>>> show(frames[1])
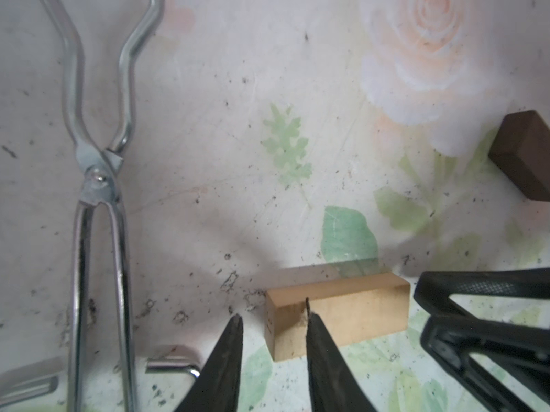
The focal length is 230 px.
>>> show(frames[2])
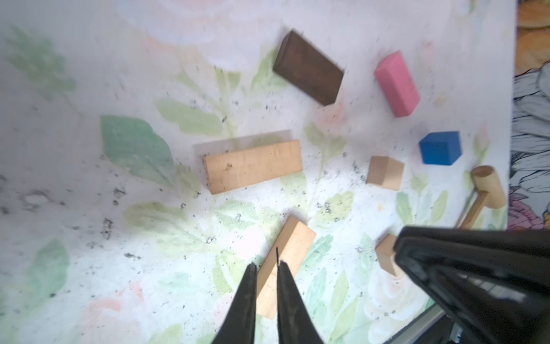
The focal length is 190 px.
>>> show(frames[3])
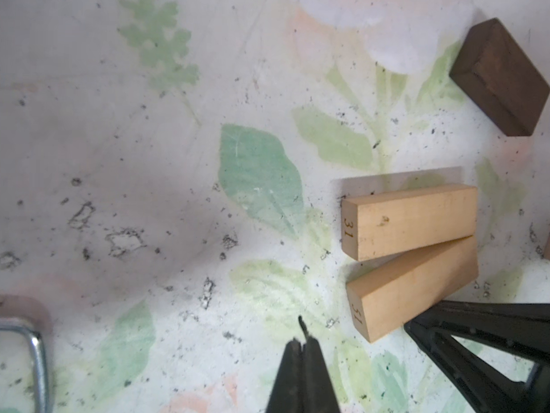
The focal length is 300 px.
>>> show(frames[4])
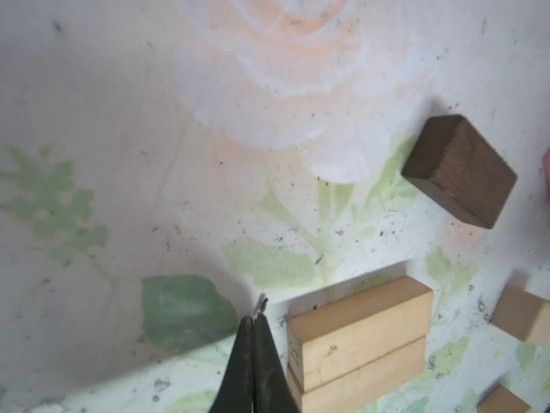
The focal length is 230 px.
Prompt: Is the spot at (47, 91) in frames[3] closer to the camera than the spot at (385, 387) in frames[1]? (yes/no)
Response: yes

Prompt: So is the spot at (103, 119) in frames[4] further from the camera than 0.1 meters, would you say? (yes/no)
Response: no

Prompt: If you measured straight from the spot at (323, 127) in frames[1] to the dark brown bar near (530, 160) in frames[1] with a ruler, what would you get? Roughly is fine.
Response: approx. 0.14 meters

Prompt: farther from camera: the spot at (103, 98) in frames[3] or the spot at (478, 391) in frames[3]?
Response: the spot at (478, 391) in frames[3]

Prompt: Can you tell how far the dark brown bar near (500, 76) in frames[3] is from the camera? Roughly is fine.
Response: approx. 0.14 meters

